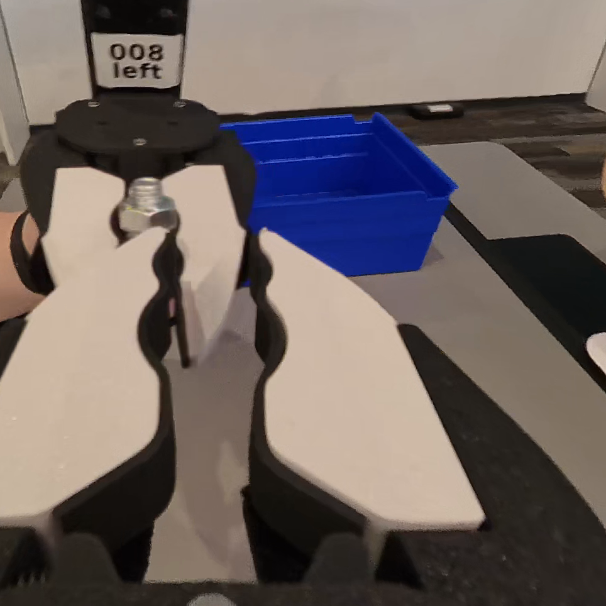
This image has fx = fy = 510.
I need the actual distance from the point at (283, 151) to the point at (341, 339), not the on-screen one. around 23.0 inches
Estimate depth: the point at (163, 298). around 3.8 inches
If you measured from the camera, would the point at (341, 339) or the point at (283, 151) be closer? the point at (341, 339)
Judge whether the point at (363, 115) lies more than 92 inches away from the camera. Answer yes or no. yes
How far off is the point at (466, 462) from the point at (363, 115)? around 127.6 inches
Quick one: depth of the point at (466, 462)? around 3.0 inches
